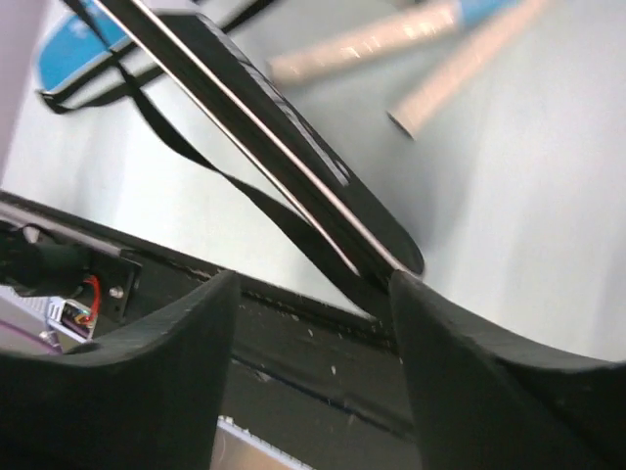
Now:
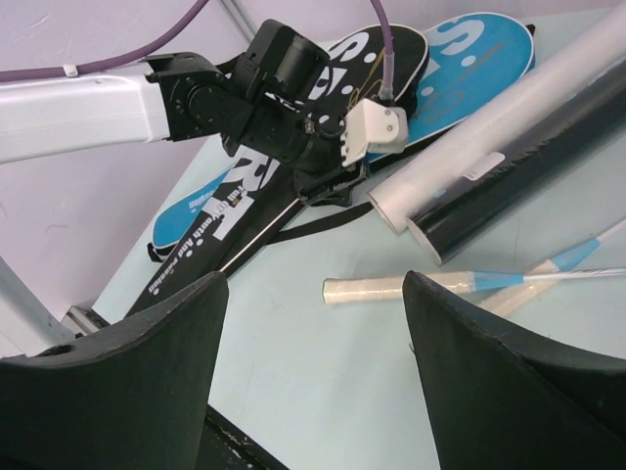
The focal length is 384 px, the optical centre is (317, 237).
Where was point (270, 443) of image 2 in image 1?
[249, 267]
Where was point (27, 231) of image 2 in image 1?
out of view
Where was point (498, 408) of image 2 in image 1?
on the gripper
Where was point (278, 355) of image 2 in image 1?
[236, 176]
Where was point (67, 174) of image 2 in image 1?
out of view
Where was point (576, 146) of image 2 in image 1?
out of view
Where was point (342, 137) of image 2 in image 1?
out of view
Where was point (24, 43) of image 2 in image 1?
out of view
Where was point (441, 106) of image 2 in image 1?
out of view
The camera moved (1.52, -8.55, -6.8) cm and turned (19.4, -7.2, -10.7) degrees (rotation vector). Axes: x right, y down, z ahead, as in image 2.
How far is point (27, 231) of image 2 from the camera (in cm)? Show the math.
Match in image 1: out of view, so can't triangulate
Estimated depth ≈ 67.7 cm
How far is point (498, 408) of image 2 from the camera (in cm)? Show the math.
Match in image 1: it moves with the camera, so can't triangulate
Estimated depth ≈ 7.3 cm
